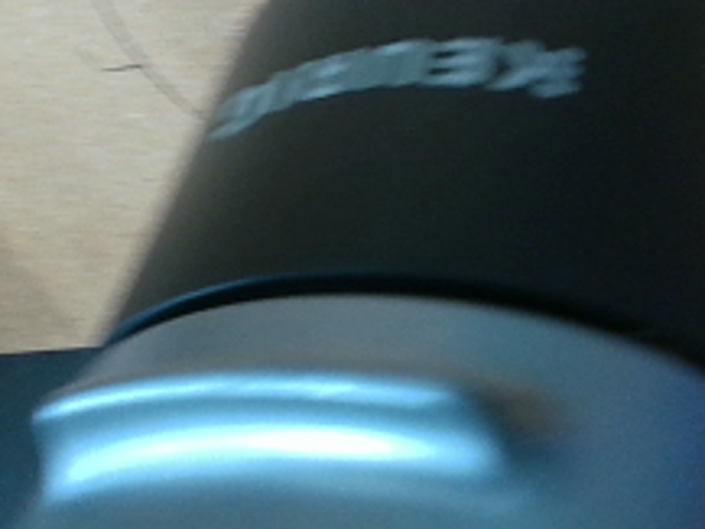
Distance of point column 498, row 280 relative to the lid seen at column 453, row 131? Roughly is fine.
26 millimetres
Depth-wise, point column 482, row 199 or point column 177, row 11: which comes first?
point column 482, row 199
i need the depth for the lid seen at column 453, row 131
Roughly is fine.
133 millimetres
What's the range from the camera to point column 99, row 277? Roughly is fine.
648 millimetres
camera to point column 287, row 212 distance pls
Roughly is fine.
133 millimetres
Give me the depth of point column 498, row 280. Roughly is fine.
118 millimetres
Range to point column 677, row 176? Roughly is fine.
135 millimetres
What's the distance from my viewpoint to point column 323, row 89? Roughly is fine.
148 millimetres
